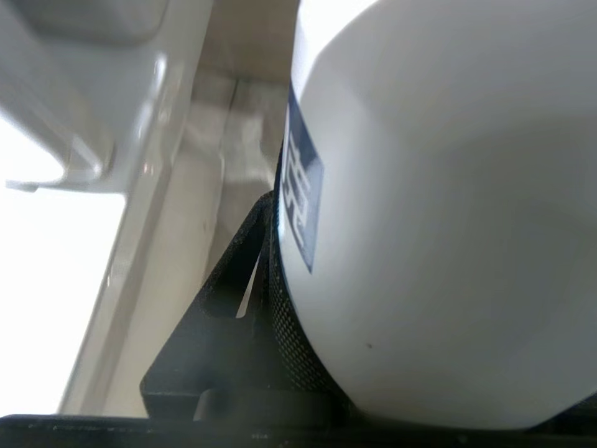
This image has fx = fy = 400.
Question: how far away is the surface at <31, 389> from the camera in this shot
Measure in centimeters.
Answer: 23.4 cm

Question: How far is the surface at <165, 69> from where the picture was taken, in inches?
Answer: 10.3 in

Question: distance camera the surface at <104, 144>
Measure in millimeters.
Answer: 229 mm

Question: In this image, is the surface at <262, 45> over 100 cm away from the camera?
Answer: No

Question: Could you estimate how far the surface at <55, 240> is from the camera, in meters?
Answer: 0.250 m

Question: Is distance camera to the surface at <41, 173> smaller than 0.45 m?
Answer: Yes

